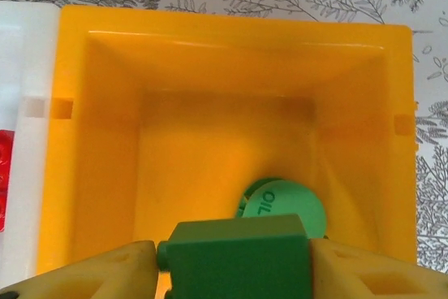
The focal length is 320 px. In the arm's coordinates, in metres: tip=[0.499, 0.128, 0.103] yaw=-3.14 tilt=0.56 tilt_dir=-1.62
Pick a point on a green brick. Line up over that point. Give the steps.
Green brick: pixel (234, 284)
Spot straight below the gripper: (232, 254)
Gap right in the picture ≈ 0.000 m
Gap up in the picture ≈ -0.006 m
Picture right, in the arm's axes = (cos(yaw), sin(yaw)) = (cos(-3.14), sin(-3.14)) = (-1.000, -0.002)
Picture up, in the arm's axes = (-sin(yaw), cos(yaw)) = (0.002, -1.000)
Move = gap right * picture right + gap up * picture up = 0.000 * (-1.000, -0.002) + (-0.006) * (0.002, -1.000) = (0.000, 0.006) m
New position = tip + move = (0.499, 0.128) + (0.000, 0.006) = (0.499, 0.134) m
Distance to move = sqrt(0.000^2 + 0.006^2) = 0.006 m
Already lined up (within 0.02 m)? 0.006 < 0.02, so yes
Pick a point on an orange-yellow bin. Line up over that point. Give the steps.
Orange-yellow bin: pixel (96, 166)
Spot straight below the gripper: (232, 254)
Gap right in the picture ≈ -0.050 m
Gap up in the picture ≈ 0.027 m
Picture right, in the arm's axes = (cos(yaw), sin(yaw)) = (cos(-3.14), sin(-3.14)) = (-1.000, -0.002)
Picture up, in the arm's axes = (-sin(yaw), cos(yaw)) = (0.002, -1.000)
Move = gap right * picture right + gap up * picture up = -0.050 * (-1.000, -0.002) + 0.027 * (0.002, -1.000) = (0.050, -0.027) m
New position = tip + move = (0.499, 0.128) + (0.050, -0.027) = (0.549, 0.101) m
Distance to move = sqrt(0.050^2 + (-0.027)^2) = 0.057 m
Already lined up (within 0.02 m)? 0.057 >= 0.02, so no
